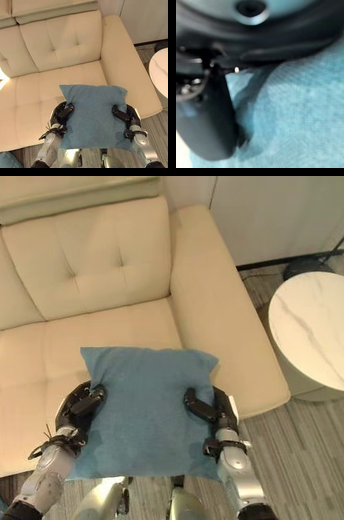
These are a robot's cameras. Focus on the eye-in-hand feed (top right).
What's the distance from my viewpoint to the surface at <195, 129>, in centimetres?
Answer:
6.4 cm.
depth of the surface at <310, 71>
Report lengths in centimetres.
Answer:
6.4 cm.
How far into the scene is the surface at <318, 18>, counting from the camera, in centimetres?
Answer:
4.7 cm.
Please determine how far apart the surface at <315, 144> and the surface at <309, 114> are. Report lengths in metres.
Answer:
0.029 m.
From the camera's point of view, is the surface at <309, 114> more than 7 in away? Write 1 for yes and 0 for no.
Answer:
0
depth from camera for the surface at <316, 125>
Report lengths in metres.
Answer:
0.077 m.
